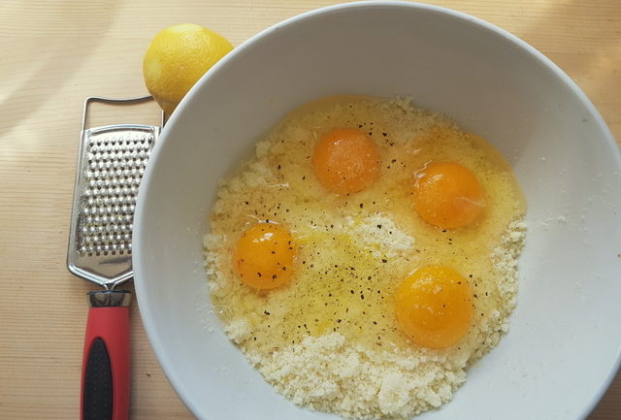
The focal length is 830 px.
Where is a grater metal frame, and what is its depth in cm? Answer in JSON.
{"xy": [102, 259], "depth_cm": 50.2}
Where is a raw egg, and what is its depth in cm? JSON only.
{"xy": [435, 306], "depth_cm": 49.2}
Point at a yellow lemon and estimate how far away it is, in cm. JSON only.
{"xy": [180, 61], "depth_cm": 48.3}
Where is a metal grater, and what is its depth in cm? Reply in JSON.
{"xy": [108, 197], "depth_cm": 50.6}
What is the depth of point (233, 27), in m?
0.535
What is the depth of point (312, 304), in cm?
49.9
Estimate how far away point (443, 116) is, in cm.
51.9
